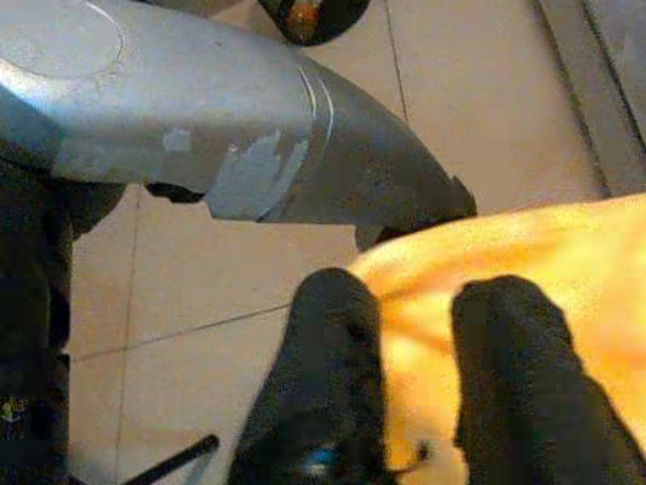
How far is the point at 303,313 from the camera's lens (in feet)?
0.279

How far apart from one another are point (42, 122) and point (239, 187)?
0.096 m

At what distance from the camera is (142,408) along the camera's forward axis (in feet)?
3.114

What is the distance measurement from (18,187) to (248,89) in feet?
0.356

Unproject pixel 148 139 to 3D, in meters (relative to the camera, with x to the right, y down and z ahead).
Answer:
(-0.076, -0.045, 0.266)

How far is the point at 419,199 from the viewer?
416mm

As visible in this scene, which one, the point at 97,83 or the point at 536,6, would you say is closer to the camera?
the point at 97,83

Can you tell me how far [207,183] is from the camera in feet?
0.982

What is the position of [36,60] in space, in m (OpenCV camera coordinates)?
(-0.113, -0.072, 0.244)

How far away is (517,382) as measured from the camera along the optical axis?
0.071 metres

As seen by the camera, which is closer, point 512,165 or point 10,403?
point 10,403

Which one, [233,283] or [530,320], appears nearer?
[530,320]

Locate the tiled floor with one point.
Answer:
[184,300]

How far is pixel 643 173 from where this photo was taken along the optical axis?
500mm

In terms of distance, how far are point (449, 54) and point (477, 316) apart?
0.918 metres

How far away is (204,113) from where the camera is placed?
274 mm

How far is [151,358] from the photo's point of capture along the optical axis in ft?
3.199

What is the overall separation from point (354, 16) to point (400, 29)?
101 mm
